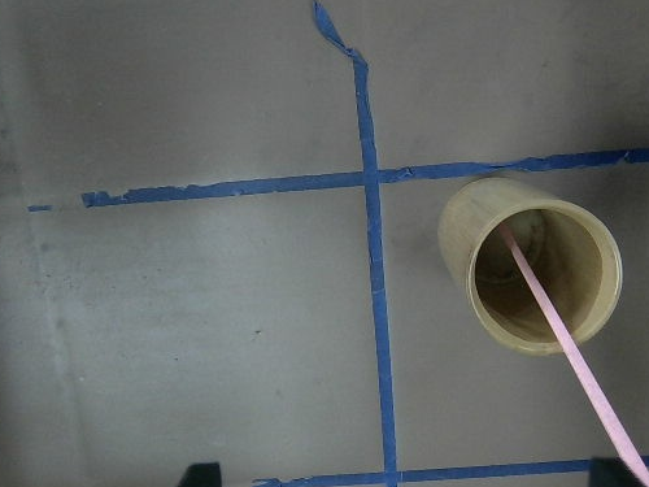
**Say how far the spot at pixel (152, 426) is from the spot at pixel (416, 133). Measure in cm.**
About 30.4 cm.

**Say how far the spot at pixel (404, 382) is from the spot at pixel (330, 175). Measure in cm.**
About 16.7 cm.

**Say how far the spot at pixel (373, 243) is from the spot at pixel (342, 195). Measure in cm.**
About 4.1 cm.

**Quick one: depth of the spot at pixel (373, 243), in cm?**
About 43.4 cm.

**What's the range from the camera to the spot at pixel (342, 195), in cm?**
About 42.8 cm.

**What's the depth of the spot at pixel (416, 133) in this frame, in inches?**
About 16.3 in.

